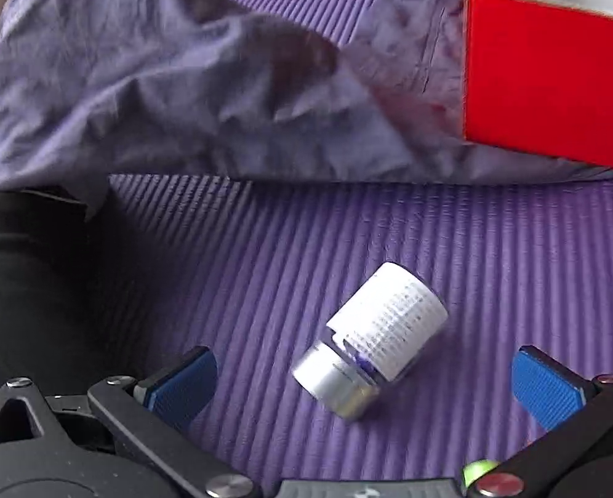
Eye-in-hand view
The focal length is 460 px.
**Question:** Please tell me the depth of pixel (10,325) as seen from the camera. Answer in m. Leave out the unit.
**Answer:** 0.183

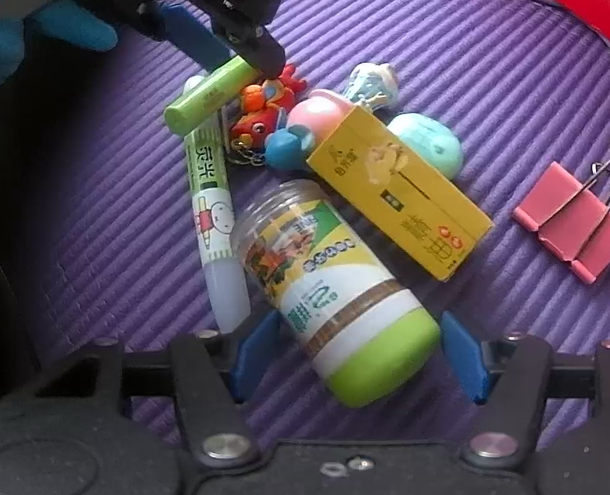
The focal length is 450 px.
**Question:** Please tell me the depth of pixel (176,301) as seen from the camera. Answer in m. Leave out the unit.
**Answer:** 0.206

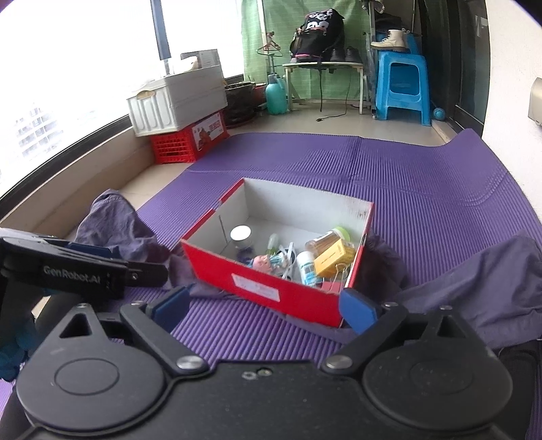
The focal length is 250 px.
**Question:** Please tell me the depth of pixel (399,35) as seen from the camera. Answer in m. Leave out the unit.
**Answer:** 0.932

